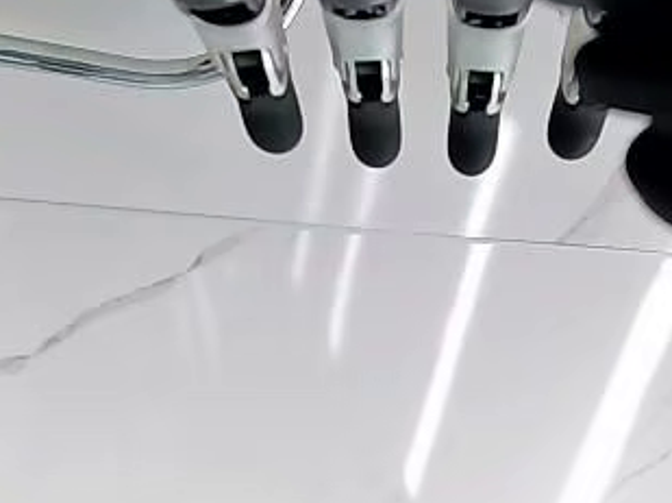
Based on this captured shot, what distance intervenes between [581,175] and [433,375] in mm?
284

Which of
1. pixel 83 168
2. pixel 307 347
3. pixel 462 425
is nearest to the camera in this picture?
pixel 83 168

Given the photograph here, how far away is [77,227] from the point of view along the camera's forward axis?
1.992ft

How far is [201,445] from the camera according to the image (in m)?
0.726

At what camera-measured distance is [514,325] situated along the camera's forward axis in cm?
77.8

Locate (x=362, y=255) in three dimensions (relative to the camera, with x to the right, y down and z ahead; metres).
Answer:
(0.026, 0.005, 0.684)

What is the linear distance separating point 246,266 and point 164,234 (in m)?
0.076

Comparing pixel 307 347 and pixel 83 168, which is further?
pixel 307 347

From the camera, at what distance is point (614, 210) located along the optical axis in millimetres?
749

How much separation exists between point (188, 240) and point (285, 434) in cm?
24.8

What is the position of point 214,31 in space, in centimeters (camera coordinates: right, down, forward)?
(-2.2, -4.1, 13.9)

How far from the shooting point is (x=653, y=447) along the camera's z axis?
971mm

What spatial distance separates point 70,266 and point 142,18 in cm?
20.9

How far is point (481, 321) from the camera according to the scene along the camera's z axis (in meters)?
0.762

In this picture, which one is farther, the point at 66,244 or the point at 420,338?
the point at 420,338

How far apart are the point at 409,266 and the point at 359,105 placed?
525mm

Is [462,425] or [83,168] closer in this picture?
[83,168]

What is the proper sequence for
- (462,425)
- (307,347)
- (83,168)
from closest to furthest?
(83,168) → (307,347) → (462,425)

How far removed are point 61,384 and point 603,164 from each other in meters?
0.577

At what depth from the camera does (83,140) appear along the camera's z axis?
1.907ft

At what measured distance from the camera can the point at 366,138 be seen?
196 mm

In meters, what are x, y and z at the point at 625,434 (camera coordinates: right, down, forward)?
(0.428, 0.273, 0.935)

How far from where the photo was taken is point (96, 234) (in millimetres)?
613
